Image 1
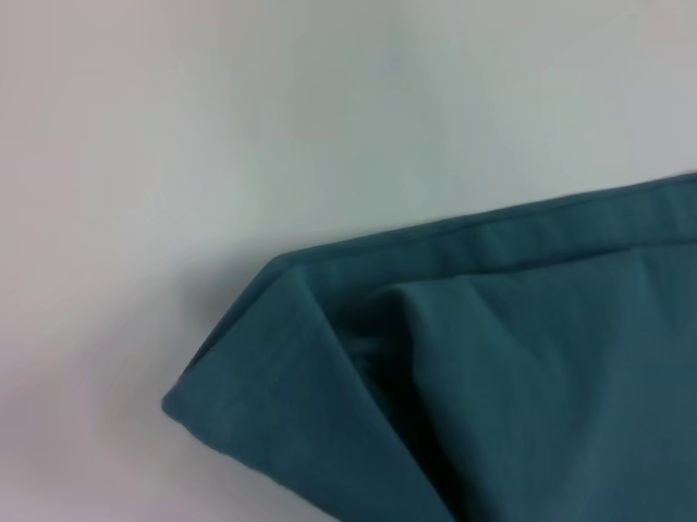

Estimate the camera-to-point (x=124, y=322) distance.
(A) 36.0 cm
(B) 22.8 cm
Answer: B
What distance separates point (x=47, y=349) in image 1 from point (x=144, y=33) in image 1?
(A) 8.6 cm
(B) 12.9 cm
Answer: B
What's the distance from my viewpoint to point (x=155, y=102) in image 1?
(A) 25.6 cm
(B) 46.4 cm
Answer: A
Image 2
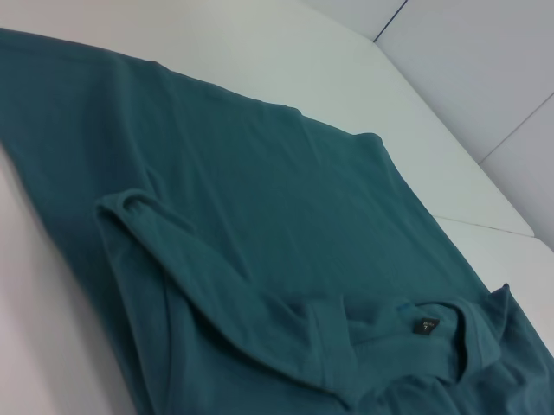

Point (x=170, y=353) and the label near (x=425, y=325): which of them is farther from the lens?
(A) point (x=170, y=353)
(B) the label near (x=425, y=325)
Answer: B
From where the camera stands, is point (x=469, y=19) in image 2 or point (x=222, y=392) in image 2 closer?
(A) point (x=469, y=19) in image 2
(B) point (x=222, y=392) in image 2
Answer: B
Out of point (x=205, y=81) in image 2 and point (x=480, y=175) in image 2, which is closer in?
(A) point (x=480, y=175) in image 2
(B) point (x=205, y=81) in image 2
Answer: B
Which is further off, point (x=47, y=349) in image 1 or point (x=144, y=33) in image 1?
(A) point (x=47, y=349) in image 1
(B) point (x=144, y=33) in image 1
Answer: B
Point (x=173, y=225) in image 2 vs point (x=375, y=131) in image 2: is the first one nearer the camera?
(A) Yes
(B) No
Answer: A
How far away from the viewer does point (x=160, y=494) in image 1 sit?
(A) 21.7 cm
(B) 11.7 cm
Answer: A
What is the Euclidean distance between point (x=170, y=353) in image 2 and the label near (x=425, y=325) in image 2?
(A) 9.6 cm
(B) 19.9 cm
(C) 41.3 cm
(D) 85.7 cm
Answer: B
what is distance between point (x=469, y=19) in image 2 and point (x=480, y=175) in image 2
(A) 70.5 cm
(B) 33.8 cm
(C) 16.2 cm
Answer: B
